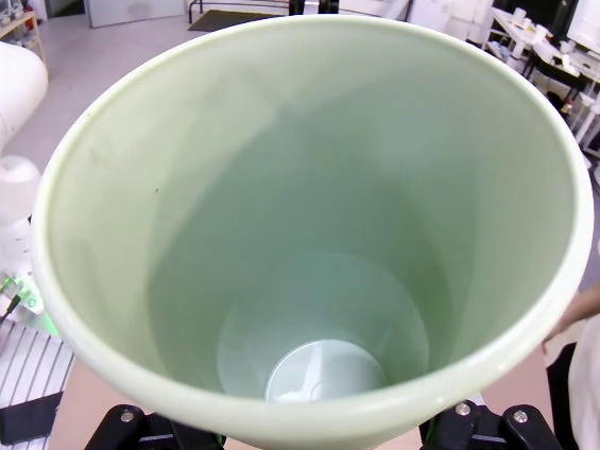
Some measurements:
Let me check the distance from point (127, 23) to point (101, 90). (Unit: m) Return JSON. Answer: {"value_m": 1.48}
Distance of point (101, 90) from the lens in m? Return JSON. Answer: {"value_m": 2.36}
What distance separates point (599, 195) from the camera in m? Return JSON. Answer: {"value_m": 2.19}
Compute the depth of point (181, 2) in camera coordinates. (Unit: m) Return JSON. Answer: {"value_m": 3.29}
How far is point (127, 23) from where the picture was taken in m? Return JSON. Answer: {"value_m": 3.28}
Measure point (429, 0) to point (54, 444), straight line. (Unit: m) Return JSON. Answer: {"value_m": 3.60}
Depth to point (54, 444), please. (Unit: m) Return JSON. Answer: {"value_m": 0.31}
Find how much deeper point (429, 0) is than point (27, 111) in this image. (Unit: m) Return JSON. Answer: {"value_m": 2.40}
